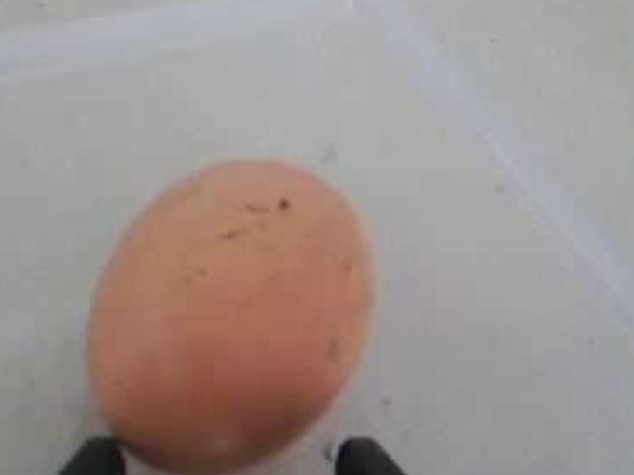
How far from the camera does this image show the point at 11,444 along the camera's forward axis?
14.2 centimetres

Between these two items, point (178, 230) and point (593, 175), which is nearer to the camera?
point (178, 230)

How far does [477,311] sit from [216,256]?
3.18 inches

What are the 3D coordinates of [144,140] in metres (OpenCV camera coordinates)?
(-0.039, -0.022, 0.192)

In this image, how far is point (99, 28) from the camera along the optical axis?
0.211 m

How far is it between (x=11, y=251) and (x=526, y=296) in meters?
0.110

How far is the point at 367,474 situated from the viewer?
105 mm

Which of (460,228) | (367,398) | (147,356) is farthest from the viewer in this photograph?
(460,228)

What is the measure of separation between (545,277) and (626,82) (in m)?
0.081

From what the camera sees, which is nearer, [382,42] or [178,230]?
[178,230]

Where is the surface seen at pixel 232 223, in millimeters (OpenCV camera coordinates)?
(-12, -2, 125)

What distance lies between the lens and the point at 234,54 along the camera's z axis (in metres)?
0.217

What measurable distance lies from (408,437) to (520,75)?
4.69 inches

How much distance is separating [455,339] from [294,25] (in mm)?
100

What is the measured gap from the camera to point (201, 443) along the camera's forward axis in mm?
116

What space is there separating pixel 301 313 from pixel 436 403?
54mm

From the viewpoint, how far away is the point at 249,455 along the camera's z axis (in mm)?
121

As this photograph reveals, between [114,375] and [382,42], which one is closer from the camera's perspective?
[114,375]

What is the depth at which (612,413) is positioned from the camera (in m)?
0.177

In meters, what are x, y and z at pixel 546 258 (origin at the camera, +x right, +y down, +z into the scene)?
(0.052, 0.005, 0.199)

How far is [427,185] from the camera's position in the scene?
20.5cm

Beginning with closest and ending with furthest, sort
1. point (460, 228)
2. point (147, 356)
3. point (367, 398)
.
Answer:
1. point (147, 356)
2. point (367, 398)
3. point (460, 228)

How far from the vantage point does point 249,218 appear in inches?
4.97
